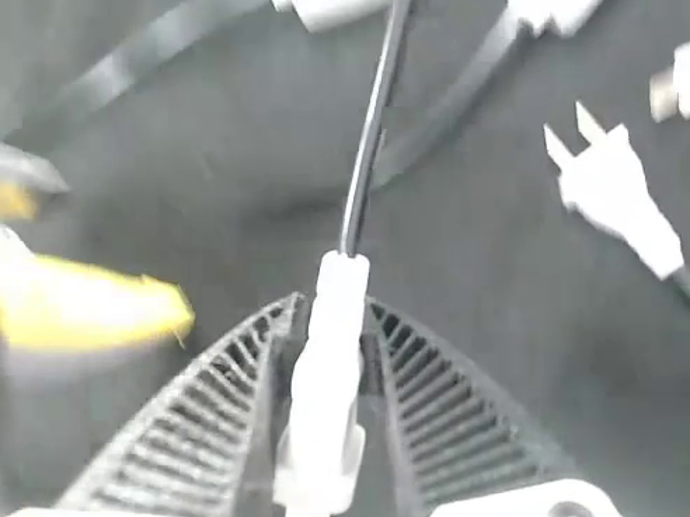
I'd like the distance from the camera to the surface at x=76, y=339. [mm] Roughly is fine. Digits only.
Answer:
189
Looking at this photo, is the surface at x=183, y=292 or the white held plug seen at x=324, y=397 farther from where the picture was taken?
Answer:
surface at x=183, y=292
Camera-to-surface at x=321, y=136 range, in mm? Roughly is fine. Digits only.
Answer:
223
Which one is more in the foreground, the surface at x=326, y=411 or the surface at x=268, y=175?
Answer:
surface at x=326, y=411
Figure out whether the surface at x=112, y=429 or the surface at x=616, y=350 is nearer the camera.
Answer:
surface at x=616, y=350
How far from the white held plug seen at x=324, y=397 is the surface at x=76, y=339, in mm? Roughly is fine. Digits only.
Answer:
105
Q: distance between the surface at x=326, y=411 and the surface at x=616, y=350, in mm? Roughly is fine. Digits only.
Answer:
110
